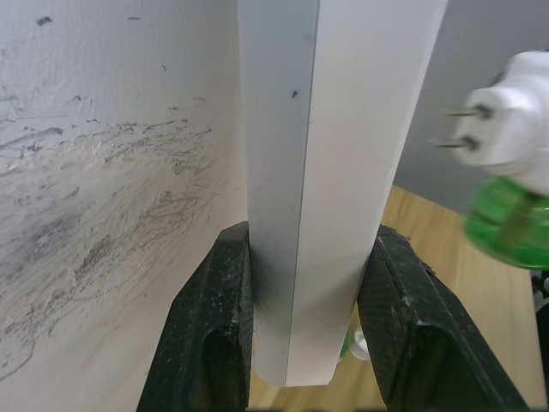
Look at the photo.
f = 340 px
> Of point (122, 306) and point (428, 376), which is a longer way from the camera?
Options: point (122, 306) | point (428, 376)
point (122, 306)
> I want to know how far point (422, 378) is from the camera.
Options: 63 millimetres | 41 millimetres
63 millimetres
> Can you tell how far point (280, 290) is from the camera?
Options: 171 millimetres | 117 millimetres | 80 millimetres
80 millimetres
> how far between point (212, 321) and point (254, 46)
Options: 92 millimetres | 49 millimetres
49 millimetres
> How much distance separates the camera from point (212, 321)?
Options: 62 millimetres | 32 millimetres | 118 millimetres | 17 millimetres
62 millimetres
